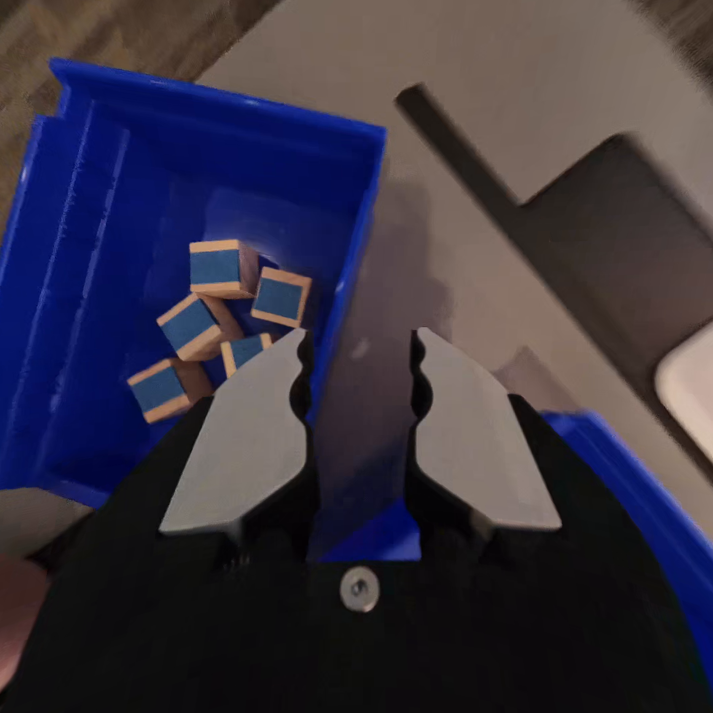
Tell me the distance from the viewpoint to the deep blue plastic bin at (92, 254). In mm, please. 259 millimeters
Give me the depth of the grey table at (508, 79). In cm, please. 26.7 centimeters
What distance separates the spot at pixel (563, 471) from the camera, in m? 0.072 meters
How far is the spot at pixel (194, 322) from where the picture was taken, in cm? 26.0 centimeters
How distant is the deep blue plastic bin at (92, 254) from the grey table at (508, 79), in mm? 352 millimeters
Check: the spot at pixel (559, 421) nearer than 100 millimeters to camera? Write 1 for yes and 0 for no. 0
